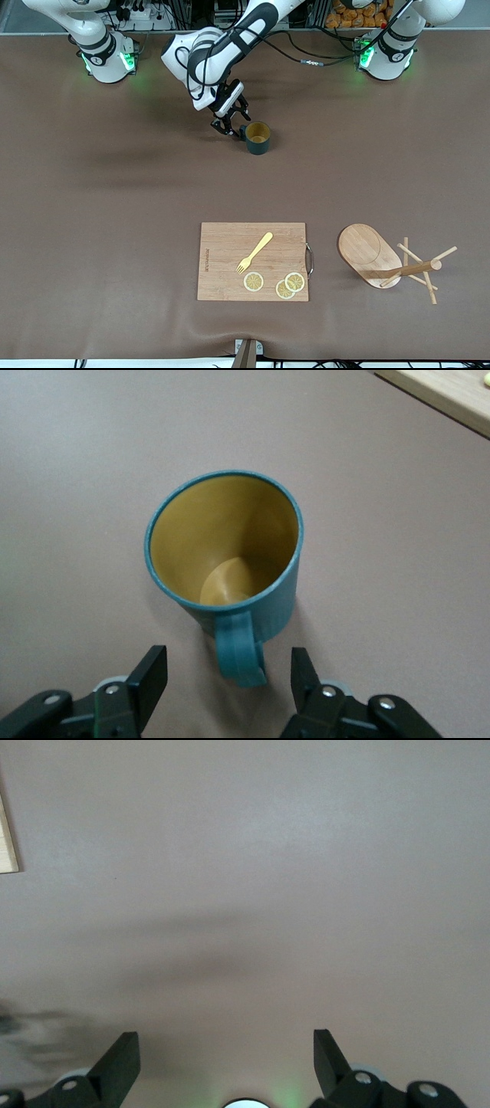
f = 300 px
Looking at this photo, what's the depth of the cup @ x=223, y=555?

Around 9.3 inches.

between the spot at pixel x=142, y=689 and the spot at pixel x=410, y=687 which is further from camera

My answer is the spot at pixel x=410, y=687.

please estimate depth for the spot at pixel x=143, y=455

It's about 12.9 inches away.

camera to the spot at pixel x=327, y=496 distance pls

Depth: 10.7 inches.

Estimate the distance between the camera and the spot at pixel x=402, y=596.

Estimated at 8.6 inches.

